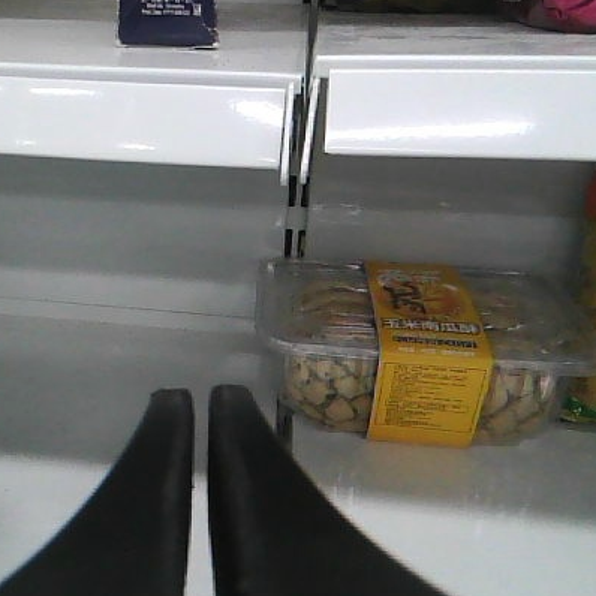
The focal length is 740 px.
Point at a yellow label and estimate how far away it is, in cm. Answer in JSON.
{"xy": [433, 375], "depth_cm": 50.1}
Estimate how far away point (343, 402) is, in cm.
54.1
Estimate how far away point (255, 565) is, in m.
0.069
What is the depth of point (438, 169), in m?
0.613
